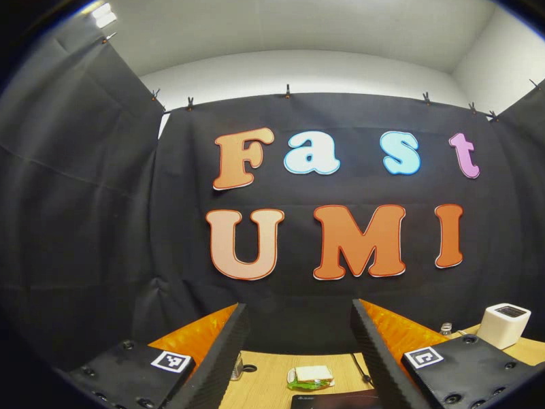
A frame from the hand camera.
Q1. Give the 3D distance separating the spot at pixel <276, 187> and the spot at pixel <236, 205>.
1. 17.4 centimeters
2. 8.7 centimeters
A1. 1. 17.4 centimeters

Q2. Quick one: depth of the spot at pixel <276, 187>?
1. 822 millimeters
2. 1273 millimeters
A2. 1. 822 millimeters

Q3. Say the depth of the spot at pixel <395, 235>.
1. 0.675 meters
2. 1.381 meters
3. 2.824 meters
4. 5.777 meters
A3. 1. 0.675 meters

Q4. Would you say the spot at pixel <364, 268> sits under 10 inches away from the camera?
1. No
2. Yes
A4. 1. No

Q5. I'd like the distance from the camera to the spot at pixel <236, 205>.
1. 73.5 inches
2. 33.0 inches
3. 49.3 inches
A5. 2. 33.0 inches

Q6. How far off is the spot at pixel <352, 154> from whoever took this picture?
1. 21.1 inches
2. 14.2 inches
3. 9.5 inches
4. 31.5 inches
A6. 4. 31.5 inches

